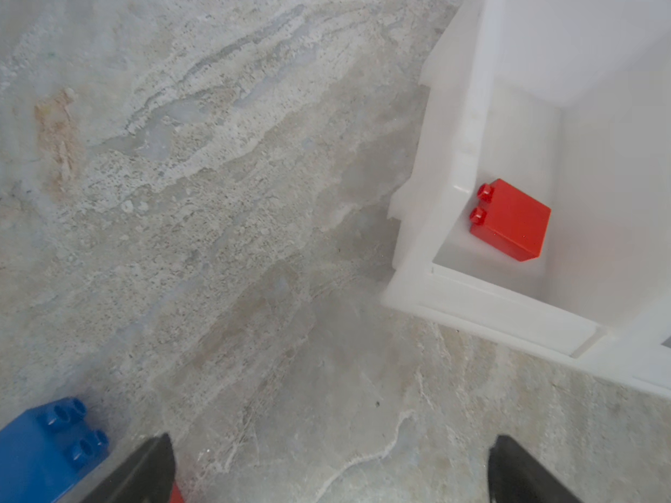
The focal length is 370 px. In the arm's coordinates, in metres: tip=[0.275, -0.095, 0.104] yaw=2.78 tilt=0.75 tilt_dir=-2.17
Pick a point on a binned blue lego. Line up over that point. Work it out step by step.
Binned blue lego: pixel (20, 472)
Where the gripper would land: (287, 405)
Offset right in the image ≈ -0.099 m
Offset up in the image ≈ -0.015 m
Image right, in the arm's axes = (cos(yaw), sin(yaw)) = (cos(2.78), sin(2.78)) = (-0.935, 0.354)
Image up, in the arm's axes = (-sin(yaw), cos(yaw)) = (-0.354, -0.935)
Move = offset right × image right + offset up × image up = -0.099 × (-0.935, 0.354) + (-0.015) × (-0.354, -0.935) = (0.098, -0.021) m
Goal = tip + move = (0.275, -0.095) + (0.098, -0.021) = (0.373, -0.116) m
Distance to move = √(0.098² + (-0.021)²) = 0.100 m
Lined up before moving (within 0.02 m)? 0.100 ≥ 0.02, so no
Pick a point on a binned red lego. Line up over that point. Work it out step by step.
Binned red lego: pixel (509, 218)
Where the gripper would land: (287, 405)
Offset right in the image ≈ 0.126 m
Offset up in the image ≈ 0.095 m
Image right, in the arm's axes = (cos(yaw), sin(yaw)) = (cos(2.78), sin(2.78)) = (-0.935, 0.354)
Image up, in the arm's axes = (-sin(yaw), cos(yaw)) = (-0.354, -0.935)
Move = offset right × image right + offset up × image up = 0.126 × (-0.935, 0.354) + 0.095 × (-0.354, -0.935) = (-0.151, -0.044) m
Goal = tip + move = (0.275, -0.095) + (-0.151, -0.044) = (0.124, -0.139) m
Distance to move = √((-0.151)² + (-0.044)²) = 0.157 m
Lined up before moving (within 0.02 m)? 0.157 ≥ 0.02, so no
